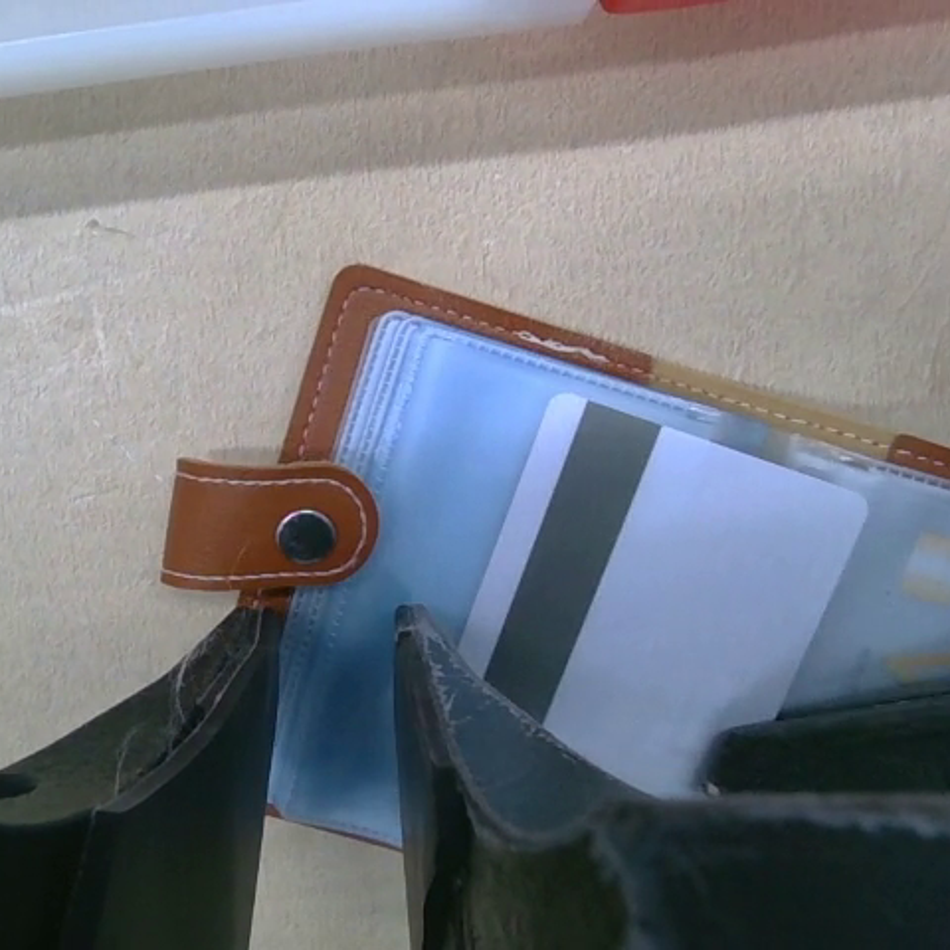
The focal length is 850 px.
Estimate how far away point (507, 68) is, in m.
0.143
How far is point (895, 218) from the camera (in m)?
0.147
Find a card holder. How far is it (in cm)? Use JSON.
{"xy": [436, 375], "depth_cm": 14.8}
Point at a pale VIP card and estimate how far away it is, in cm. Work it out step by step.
Location: (675, 545)
Edge pixels: (497, 544), (800, 660)
Size in pixels = √((800 - 497)² + (660 - 544)²) = 324 px
Physical size ≈ 5.9 cm
Distance = focal length · physical size / size in pixels = 850 · 5.9 / 324 = 15.5 cm
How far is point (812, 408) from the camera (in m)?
0.153
